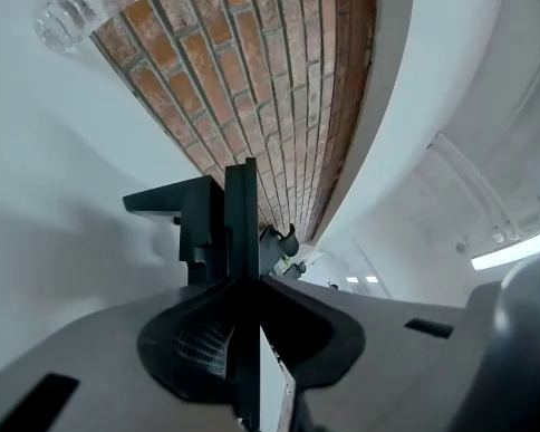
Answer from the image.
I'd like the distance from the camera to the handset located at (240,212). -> That's 10.8 centimeters.
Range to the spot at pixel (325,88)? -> 46.3 centimeters.
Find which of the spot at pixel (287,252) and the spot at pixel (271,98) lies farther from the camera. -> It would be the spot at pixel (287,252).
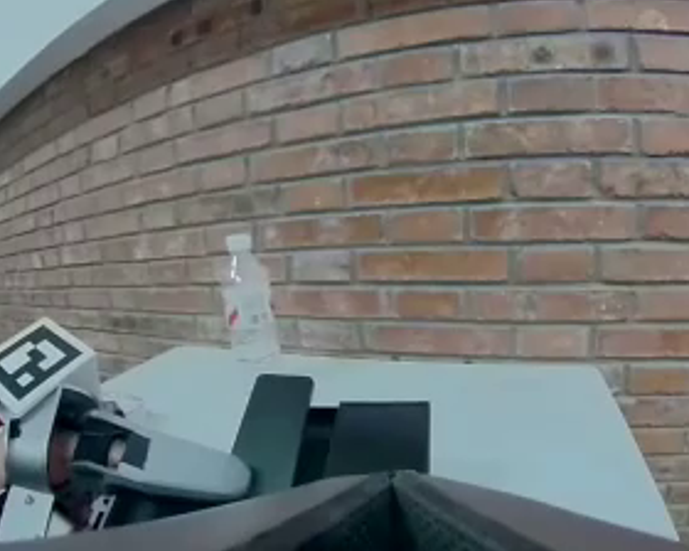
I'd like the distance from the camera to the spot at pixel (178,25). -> That's 65.9 centimeters.
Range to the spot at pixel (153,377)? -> 63.4 centimeters.
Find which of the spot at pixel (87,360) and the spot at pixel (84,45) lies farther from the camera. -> It would be the spot at pixel (84,45).
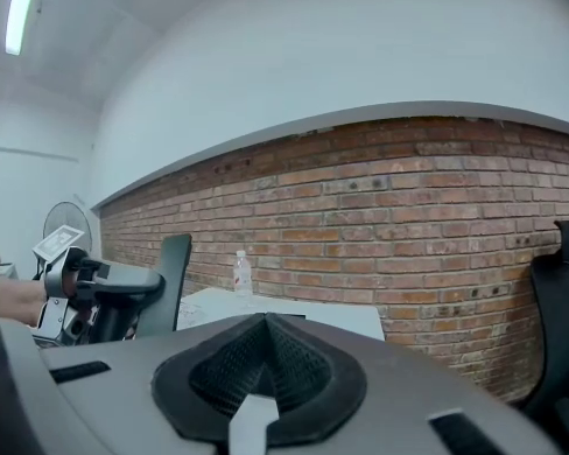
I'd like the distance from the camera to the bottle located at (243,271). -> That's 62.8 centimeters.
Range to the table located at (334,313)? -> 59.9 centimeters.
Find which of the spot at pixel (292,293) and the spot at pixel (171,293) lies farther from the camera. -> It would be the spot at pixel (292,293).
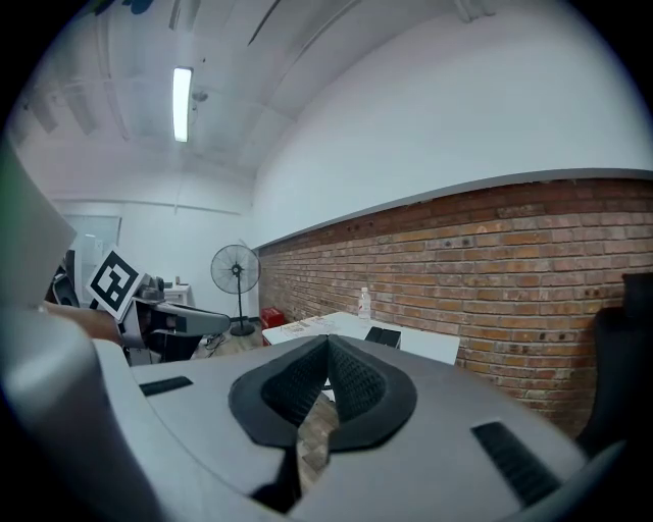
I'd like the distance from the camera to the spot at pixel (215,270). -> That's 217.2 centimeters.
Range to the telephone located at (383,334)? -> 53.0 centimeters.
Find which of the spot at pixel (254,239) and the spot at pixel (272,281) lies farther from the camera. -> It would be the spot at pixel (254,239).
